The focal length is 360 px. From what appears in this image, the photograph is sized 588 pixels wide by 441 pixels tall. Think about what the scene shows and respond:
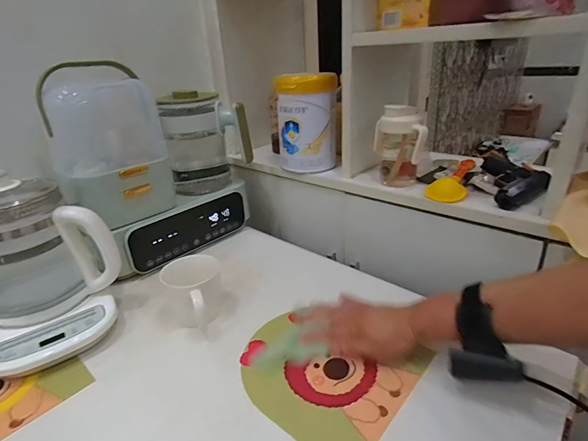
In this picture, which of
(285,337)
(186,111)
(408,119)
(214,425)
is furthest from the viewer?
(186,111)

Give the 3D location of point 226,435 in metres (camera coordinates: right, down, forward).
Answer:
(-0.071, 0.226, 0.375)

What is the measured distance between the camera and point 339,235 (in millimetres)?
791

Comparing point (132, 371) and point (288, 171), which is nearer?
point (132, 371)

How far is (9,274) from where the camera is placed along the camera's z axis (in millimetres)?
490

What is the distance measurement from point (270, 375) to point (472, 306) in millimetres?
249

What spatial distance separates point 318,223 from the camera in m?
0.824

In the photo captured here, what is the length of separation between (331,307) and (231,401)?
0.192m

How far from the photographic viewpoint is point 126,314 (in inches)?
22.21

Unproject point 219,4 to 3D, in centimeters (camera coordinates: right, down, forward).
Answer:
(-17.3, -49.9, 82.3)

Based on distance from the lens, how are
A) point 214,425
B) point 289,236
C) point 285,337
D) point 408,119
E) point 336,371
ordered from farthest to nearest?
1. point 289,236
2. point 408,119
3. point 285,337
4. point 336,371
5. point 214,425

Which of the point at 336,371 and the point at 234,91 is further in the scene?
the point at 234,91

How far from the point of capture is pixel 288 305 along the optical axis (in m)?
0.562

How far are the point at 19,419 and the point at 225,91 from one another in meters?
0.758

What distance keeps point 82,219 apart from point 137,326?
177mm

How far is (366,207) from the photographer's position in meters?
0.714

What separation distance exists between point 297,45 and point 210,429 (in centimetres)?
105.8

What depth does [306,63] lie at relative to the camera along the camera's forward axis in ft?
3.818

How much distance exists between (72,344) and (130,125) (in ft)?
1.245

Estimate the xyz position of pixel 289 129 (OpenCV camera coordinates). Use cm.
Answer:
(-1.0, -19.2, 75.0)

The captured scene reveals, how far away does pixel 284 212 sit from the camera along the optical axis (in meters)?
0.884

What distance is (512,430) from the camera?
36.2 centimetres

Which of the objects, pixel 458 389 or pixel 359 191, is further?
pixel 359 191
